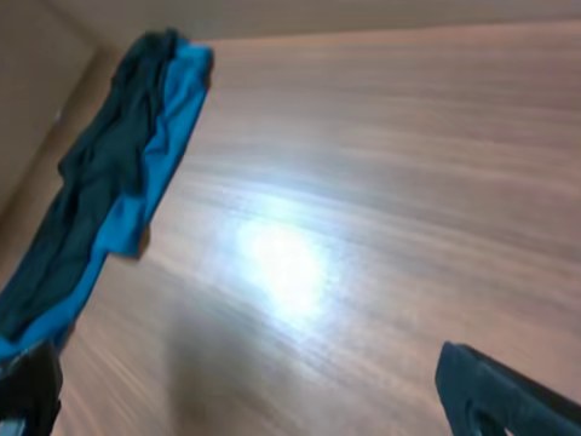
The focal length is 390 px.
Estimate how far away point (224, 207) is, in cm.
51.5
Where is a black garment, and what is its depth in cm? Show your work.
Position in the image: (101, 162)
Edge pixels: (4, 335), (174, 52)
Size in the image = sqrt((174 - 4)^2 + (335 - 52)^2) = 330 px
Actual size: about 54.2 cm
Distance = focal length * actual size / size in the image = 390 * 54.2 / 330 = 64.1 cm
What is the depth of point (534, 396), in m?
0.07
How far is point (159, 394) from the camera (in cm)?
45.5
